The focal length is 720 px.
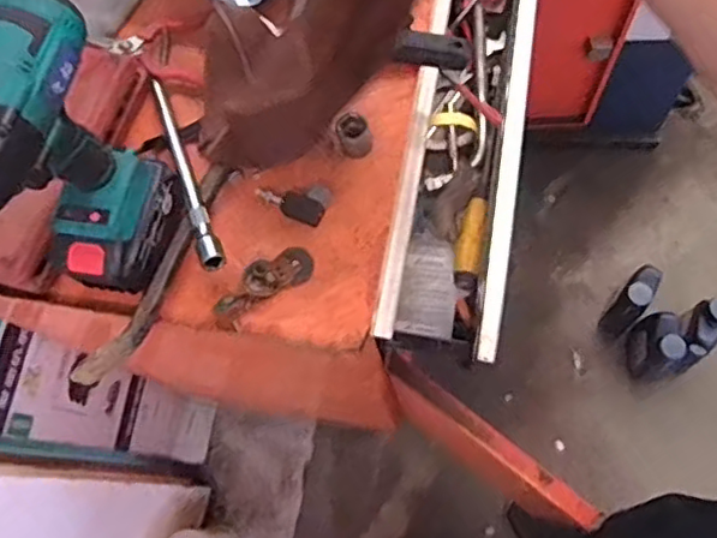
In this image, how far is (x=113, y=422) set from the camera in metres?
1.193

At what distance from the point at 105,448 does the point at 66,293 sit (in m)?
0.541

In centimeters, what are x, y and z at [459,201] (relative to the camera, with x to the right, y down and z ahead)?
(12.7, -8.6, 88.4)

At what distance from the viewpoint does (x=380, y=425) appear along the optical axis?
1.542 m

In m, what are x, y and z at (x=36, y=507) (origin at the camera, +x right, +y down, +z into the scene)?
(-0.389, 0.285, 0.963)

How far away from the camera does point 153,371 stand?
59.35 inches

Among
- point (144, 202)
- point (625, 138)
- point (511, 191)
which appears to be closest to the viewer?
point (144, 202)

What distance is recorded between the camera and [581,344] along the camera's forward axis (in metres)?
1.516

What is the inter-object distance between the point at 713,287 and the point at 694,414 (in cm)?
28.8

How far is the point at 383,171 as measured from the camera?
706mm

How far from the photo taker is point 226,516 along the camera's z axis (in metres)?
1.527

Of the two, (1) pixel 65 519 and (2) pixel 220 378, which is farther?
(2) pixel 220 378

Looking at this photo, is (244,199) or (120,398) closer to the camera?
(244,199)

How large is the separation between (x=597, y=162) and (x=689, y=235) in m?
0.262

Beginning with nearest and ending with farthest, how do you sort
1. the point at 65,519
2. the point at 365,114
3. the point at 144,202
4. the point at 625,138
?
the point at 144,202, the point at 365,114, the point at 65,519, the point at 625,138

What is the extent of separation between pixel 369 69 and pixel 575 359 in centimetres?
104.9

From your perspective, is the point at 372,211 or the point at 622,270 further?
the point at 622,270

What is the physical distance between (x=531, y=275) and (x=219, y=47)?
0.991 m

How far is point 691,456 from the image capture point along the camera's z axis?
4.778ft

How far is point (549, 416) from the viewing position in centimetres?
149.7

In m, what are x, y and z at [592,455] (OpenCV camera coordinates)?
(0.479, 0.372, 1.478)

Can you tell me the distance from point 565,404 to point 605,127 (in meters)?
0.610

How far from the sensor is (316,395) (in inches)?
61.62
